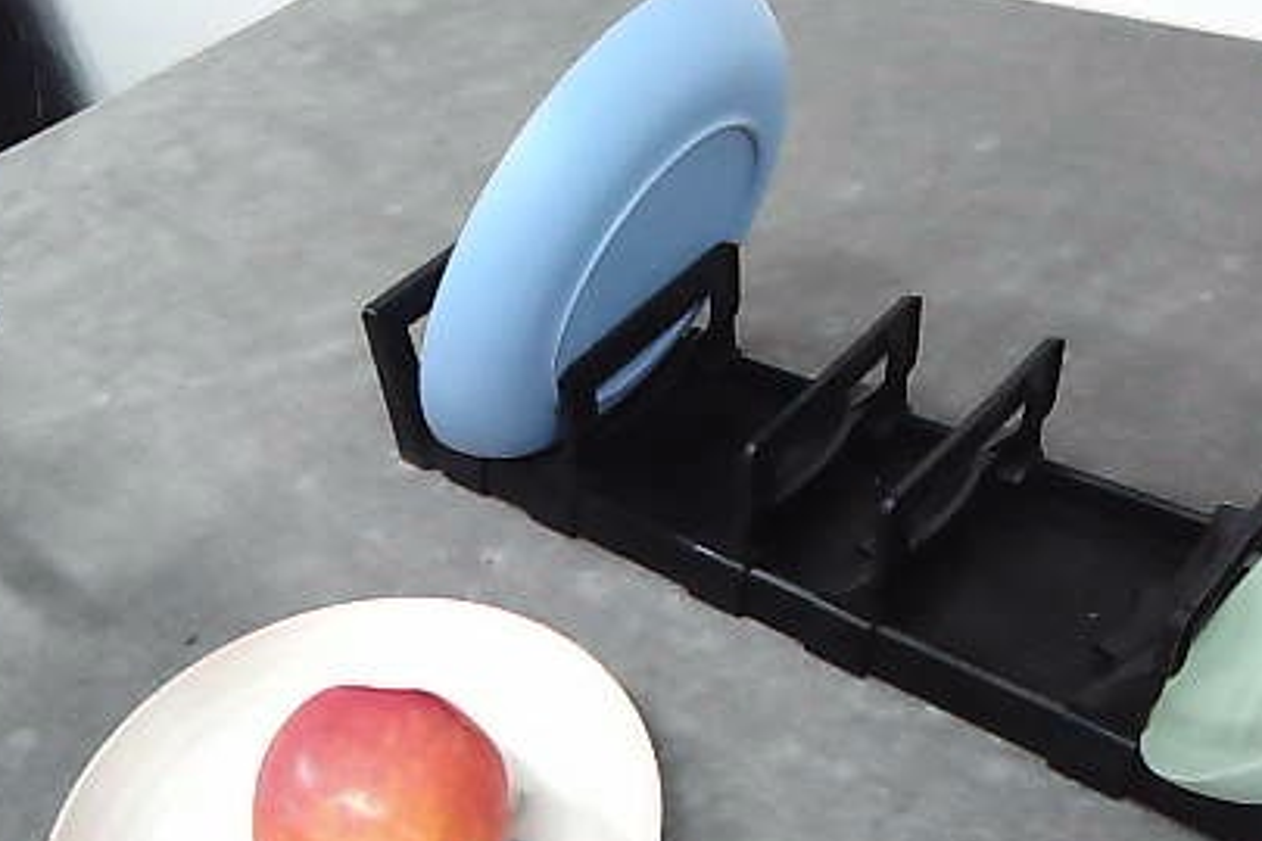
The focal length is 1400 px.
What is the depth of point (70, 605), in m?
0.59
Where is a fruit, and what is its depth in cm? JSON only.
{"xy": [378, 780], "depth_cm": 39.9}
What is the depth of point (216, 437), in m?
0.66
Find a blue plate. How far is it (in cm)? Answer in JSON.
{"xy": [643, 160], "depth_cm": 46.3}
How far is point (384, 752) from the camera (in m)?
0.40
